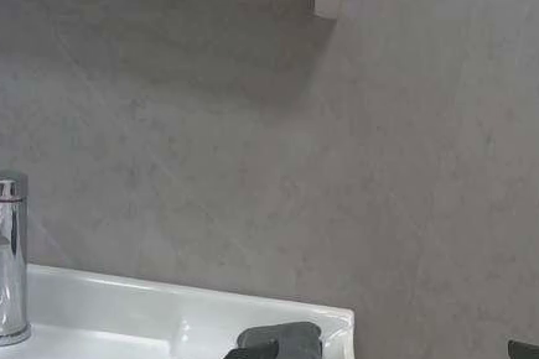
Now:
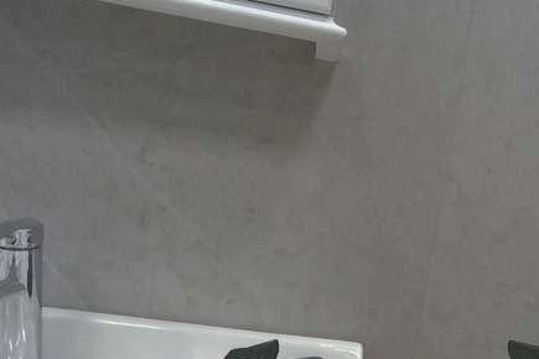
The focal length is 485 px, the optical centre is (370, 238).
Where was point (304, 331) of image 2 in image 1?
[295, 296]
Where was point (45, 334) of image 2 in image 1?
[30, 292]
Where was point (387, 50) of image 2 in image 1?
[388, 9]
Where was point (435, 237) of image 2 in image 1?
[431, 205]
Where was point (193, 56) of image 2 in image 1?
[187, 7]
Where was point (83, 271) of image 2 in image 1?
[70, 228]
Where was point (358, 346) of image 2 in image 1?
[350, 312]
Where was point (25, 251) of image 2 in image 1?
[9, 204]
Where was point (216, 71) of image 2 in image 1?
[210, 24]
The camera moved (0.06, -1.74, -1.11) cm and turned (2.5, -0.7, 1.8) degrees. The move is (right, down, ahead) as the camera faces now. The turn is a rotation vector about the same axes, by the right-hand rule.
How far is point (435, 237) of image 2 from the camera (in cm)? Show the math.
Same point in image 1: (431, 205)
Lens distortion: small
With the camera's turn undone = (431, 205) rotated by (-2.5, 0.7, -1.8) degrees = (436, 224)
Shift in y = 224 - 237 = -13 px
Pixels from centre = 224 - 238 = -14 px
Depth = (focal length * move down - pixels from centre * move ahead) / shift = (485 * (-1.74) - (-14) * (-1.11)) / (-13) = (-843.9 - 15.54) / (-13) = -859.44 / (-13) = 66.1 cm
